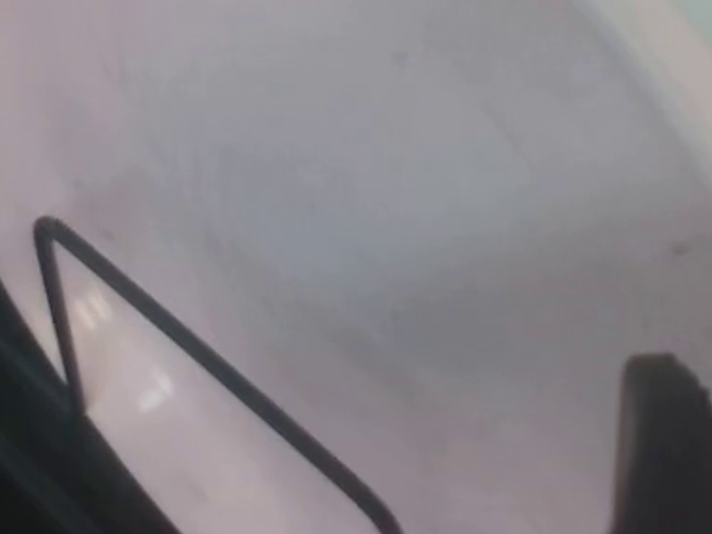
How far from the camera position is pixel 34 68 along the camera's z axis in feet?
0.662

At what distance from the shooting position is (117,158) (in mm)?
209

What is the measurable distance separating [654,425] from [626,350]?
2.19 inches

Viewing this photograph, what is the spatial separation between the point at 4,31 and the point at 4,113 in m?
0.019

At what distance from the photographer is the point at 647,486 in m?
0.086

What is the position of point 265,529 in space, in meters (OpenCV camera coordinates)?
(-0.018, 0.054, 0.239)

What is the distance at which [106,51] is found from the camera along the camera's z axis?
192mm

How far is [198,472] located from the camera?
0.244m

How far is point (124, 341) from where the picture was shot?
0.797 ft

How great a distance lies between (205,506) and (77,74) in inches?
3.77

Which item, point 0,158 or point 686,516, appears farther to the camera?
point 0,158

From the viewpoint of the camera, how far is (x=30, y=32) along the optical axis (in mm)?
196

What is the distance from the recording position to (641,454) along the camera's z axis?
0.301ft

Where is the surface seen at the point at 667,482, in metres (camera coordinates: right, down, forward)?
(0.024, 0.016, 0.086)

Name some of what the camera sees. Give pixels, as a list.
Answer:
- plate [337,147]
